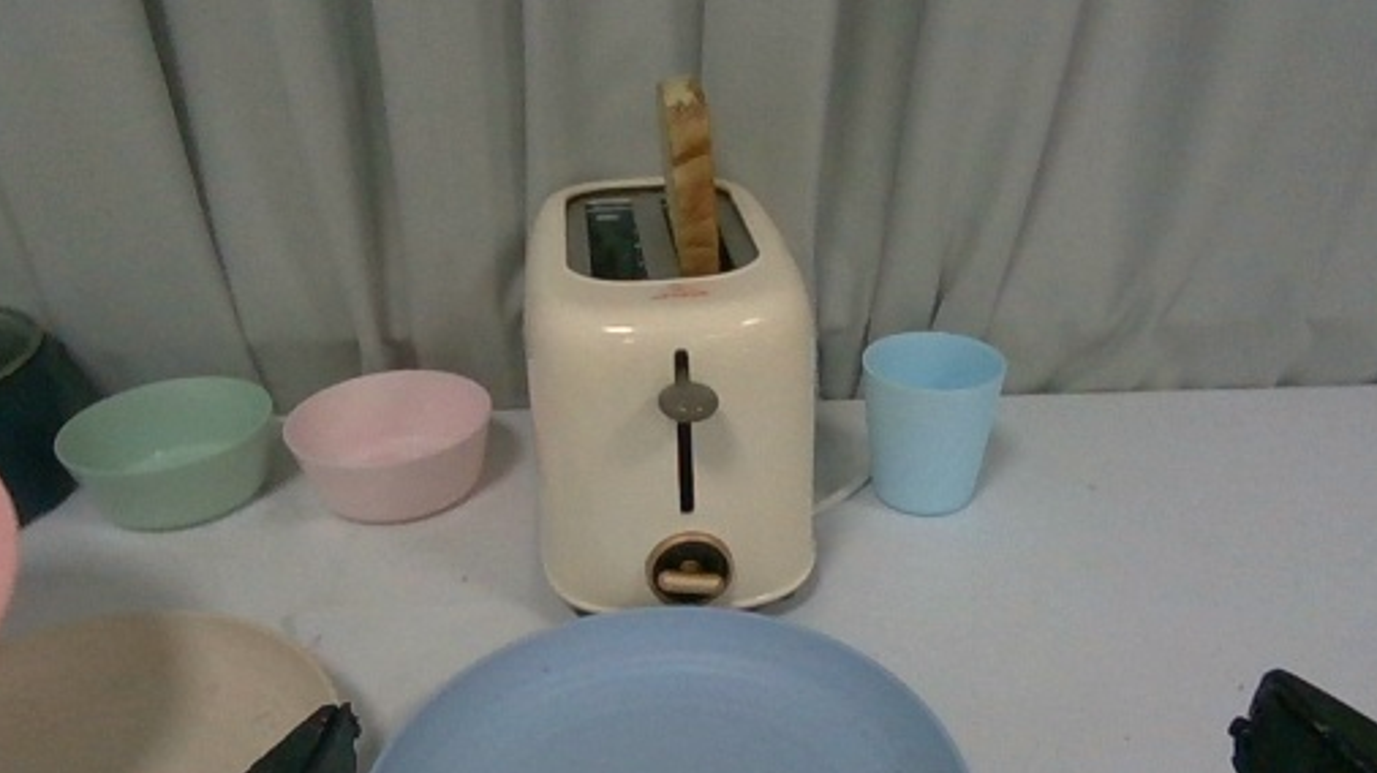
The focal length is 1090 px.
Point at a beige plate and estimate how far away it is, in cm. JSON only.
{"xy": [96, 733], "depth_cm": 46.3}
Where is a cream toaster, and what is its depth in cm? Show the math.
Pixel: (670, 385)
Opposite edges: (530, 398), (813, 388)
Apparent size = √((813 - 530)² + (398 - 388)²) = 283 px
True size ≈ 12.6 cm
Distance from the camera = focal length · true size / apparent size = 1090 · 12.6 / 283 = 48.5 cm
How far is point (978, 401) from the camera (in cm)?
57.0
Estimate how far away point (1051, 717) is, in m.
0.47
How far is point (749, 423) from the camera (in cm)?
47.2
